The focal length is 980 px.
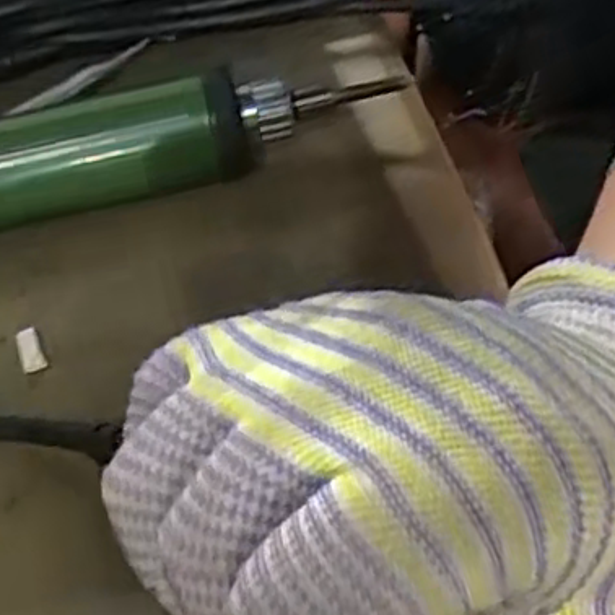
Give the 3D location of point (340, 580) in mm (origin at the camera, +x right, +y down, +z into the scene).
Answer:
(4, 37, 139)

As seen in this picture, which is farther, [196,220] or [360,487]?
[196,220]

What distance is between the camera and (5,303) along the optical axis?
1.119 feet

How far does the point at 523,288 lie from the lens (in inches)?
9.50

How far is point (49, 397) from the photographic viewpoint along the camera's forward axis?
0.316 meters

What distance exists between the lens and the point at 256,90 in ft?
1.191

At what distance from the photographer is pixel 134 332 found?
33.3 centimetres

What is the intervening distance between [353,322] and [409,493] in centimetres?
4.0

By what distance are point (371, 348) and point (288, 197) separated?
212 mm

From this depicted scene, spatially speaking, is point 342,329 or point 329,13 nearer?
point 342,329

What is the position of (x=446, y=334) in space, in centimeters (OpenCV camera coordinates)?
(2.3, 0.4, 16.6)

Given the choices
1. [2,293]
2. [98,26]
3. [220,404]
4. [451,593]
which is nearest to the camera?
[451,593]

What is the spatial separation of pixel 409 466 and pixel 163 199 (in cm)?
24.3

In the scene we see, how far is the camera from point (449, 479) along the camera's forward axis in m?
0.146

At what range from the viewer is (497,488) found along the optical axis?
5.77 inches

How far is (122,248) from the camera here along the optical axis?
0.359 metres

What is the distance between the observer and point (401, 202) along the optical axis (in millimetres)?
364

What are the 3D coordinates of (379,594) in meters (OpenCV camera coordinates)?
(0.010, 0.039, 0.139)

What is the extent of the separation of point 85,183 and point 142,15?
0.119 metres

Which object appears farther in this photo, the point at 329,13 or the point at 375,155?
the point at 329,13

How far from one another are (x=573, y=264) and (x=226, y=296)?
149mm

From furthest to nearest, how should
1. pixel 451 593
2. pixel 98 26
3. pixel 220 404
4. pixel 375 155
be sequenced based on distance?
pixel 98 26 → pixel 375 155 → pixel 220 404 → pixel 451 593
